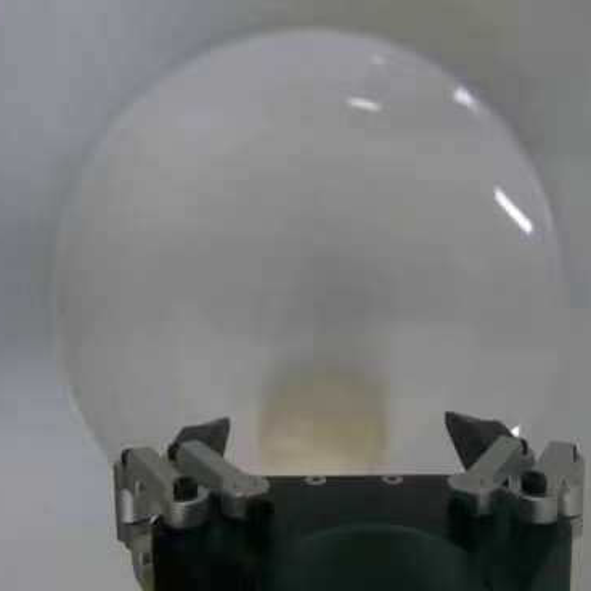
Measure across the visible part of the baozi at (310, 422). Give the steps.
True span ~ 8.1 cm
Endpoints: (260, 422), (384, 422)
Span in pixels = 384 - 260 = 124 px
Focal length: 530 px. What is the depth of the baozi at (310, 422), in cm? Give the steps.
Distance = focal length * true span / span in pixels = 530 * 8.1 / 124 = 34.6 cm
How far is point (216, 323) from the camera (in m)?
0.321
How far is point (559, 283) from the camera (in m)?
0.360
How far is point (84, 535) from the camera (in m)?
0.314
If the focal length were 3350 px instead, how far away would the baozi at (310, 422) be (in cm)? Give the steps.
Distance = focal length * true span / span in pixels = 3350 * 8.1 / 124 = 218.8 cm
